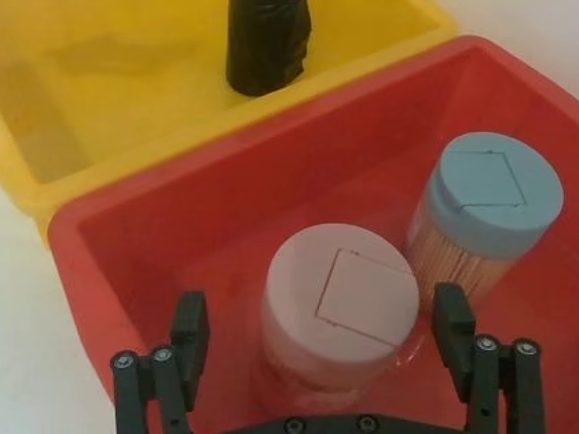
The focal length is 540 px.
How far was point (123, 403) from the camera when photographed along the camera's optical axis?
13.9 centimetres

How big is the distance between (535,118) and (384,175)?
3.27 inches

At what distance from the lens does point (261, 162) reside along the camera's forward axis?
237 mm

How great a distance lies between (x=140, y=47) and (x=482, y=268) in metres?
0.248

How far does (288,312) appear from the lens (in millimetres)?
168

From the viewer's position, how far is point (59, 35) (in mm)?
326

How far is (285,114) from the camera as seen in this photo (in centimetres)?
23.5

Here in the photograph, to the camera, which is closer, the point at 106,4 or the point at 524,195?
the point at 524,195

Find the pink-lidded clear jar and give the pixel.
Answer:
(339,311)

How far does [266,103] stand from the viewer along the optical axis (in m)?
0.237

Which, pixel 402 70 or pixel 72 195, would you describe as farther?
pixel 402 70

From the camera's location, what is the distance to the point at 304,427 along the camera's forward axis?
0.112 m

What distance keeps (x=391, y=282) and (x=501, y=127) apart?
0.155 meters

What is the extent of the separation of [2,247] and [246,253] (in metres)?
0.119

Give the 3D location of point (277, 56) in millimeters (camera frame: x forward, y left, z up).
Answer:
(301, 7, 91)

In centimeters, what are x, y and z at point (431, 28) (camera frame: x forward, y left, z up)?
(29.5, -8.0, 10.6)

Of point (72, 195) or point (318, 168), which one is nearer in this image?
point (72, 195)

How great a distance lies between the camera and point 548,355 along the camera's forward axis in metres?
0.256
